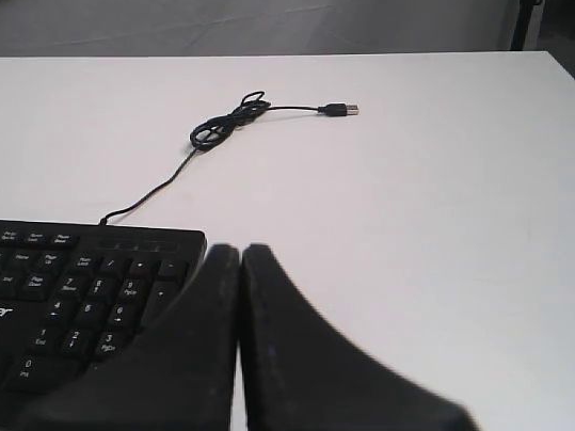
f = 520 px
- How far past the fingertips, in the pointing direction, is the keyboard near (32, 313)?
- 151 millimeters
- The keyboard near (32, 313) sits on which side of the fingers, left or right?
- Left
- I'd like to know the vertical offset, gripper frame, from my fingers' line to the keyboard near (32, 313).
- 111 millimeters down
